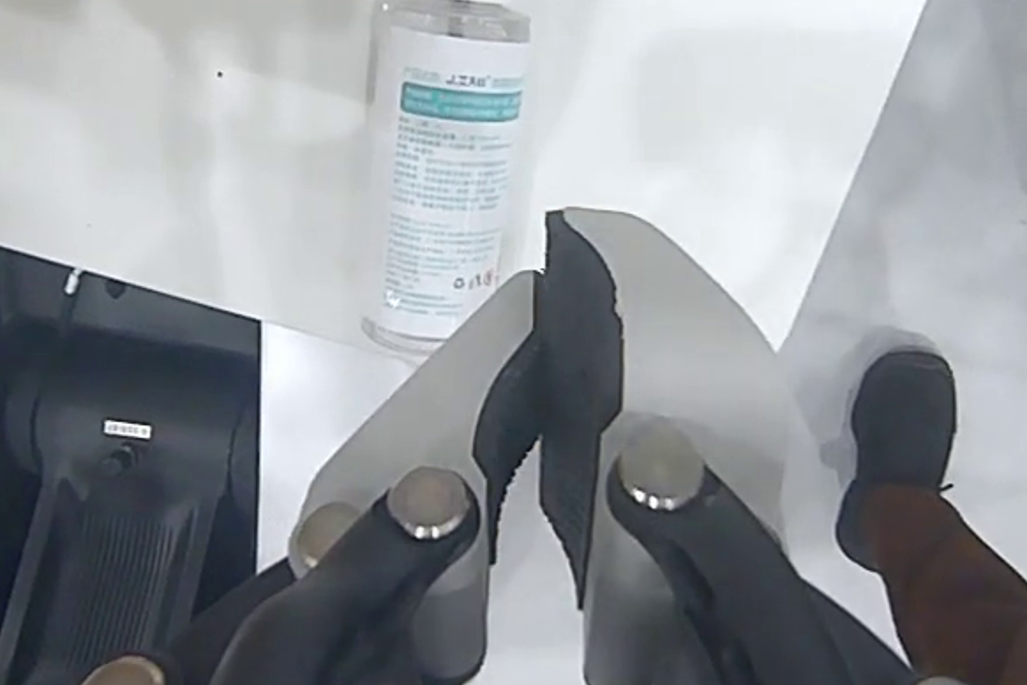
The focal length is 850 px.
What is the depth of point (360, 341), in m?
0.285
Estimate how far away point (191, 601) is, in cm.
74.4
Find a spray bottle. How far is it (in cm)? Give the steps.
Position in the image: (450, 48)
Edges: (373, 75), (523, 85)
Apparent span = √((523 - 373)² + (85 - 75)²) = 150 px
Real span ≈ 3.9 cm
Distance from the camera = focal length × real span / apparent span = 850 × 3.9 / 150 = 22.1 cm
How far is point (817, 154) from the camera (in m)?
0.246
